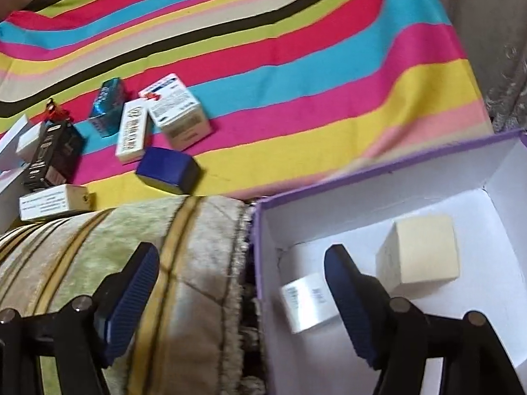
[request] Which edge of the photo, right or left, is the cream cube near (417, 257) nearer to?
[reply] right
[request] In a per-half count of items, which half's total, right or left, does the white barcode box near (174, 110) not add to?
[reply] right
[request] If the white barcode box near (174, 110) were slid straight up to the top edge of the photo, would it still be in the left half?
[reply] yes
